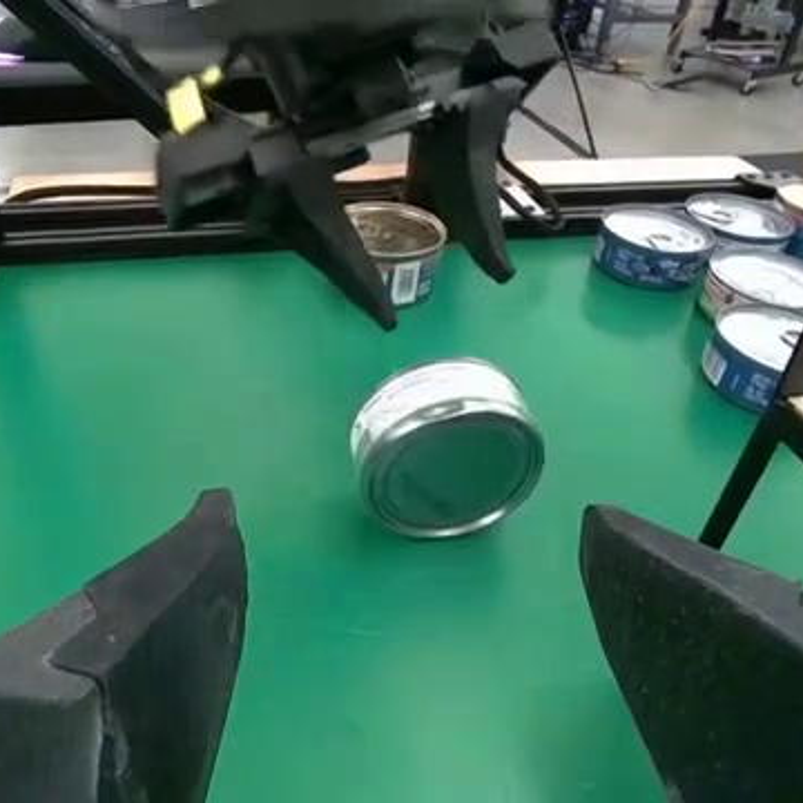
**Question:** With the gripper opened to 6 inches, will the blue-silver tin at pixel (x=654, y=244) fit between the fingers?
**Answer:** Yep

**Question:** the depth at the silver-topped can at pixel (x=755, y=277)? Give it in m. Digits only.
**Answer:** 0.51

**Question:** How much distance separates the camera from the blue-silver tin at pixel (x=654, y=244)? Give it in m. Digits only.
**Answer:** 0.54

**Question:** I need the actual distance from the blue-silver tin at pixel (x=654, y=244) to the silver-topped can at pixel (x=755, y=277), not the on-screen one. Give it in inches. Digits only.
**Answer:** 3

